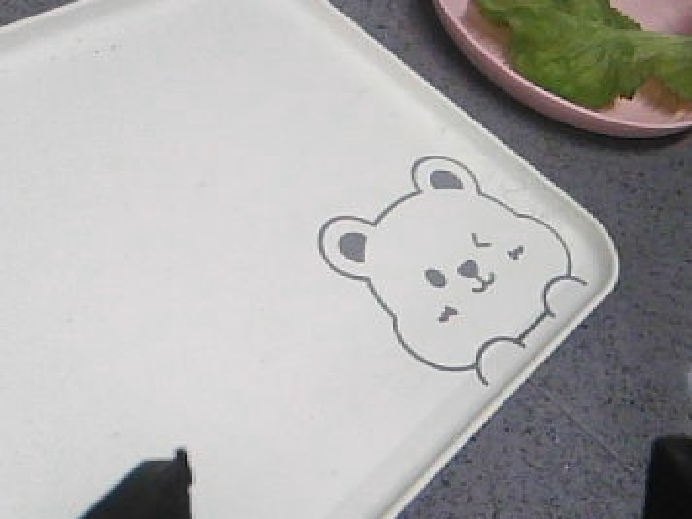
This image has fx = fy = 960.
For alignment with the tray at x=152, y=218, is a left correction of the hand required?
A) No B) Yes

B

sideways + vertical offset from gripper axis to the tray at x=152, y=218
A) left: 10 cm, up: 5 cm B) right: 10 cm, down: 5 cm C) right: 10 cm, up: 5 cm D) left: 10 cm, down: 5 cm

D

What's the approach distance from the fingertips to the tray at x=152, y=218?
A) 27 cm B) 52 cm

A

